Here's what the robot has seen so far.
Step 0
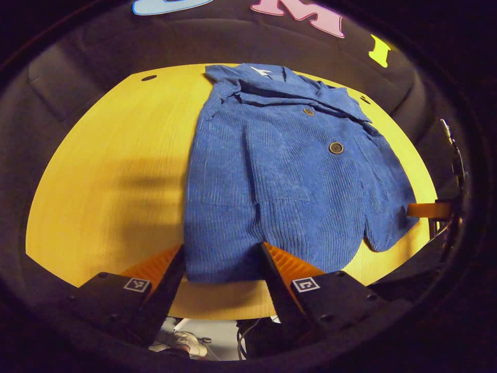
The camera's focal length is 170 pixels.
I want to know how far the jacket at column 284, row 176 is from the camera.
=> ~0.181 meters
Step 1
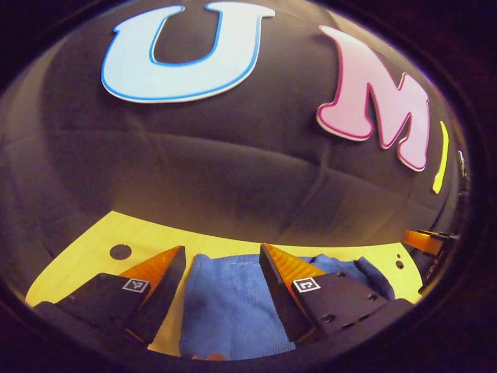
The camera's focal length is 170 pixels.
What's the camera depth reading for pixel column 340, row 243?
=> ~0.401 meters
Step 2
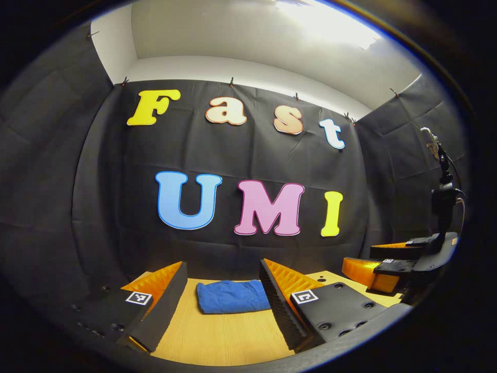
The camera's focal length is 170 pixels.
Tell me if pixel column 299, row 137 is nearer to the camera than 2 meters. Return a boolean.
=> true
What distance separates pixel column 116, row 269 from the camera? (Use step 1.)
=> ~0.227 meters
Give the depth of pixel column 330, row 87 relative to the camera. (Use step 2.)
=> ~0.989 meters
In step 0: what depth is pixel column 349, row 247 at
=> ~0.149 meters
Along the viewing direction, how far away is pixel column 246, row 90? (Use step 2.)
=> ~0.783 meters
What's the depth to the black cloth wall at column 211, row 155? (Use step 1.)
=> ~0.246 meters
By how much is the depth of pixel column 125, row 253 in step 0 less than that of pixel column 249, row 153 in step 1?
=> 0.117 meters
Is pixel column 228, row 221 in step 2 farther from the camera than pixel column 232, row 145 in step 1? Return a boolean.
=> true
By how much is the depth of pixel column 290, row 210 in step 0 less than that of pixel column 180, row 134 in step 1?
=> 0.069 meters
